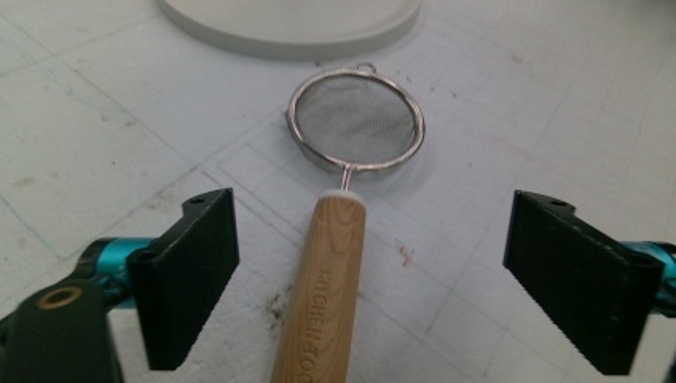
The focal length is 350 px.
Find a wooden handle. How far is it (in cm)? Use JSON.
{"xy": [313, 351], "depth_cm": 10.8}
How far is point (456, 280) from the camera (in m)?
0.146
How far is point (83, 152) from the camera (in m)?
0.164
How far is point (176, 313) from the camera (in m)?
0.070
